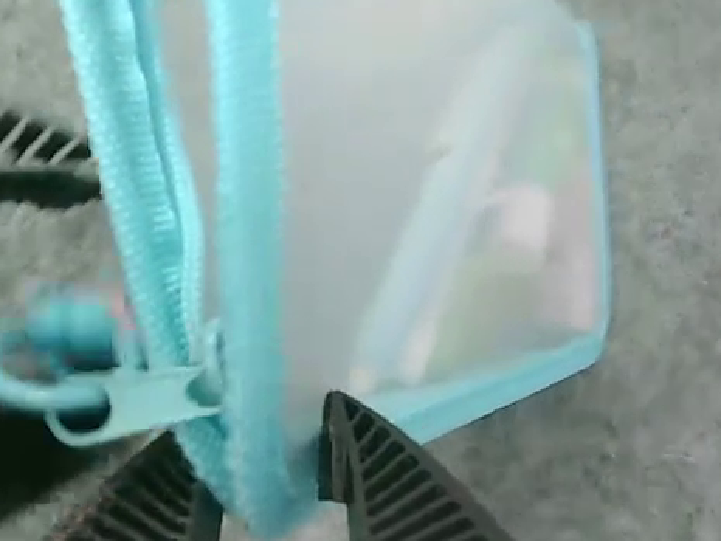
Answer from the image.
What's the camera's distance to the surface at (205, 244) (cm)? 12.0 centimetres
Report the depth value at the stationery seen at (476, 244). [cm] 23.8 centimetres
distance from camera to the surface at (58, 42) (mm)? 245 millimetres
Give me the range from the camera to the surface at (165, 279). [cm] 11.8 centimetres
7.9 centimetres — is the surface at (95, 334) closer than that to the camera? no
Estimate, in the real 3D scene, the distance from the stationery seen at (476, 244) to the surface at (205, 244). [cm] 13.6 centimetres
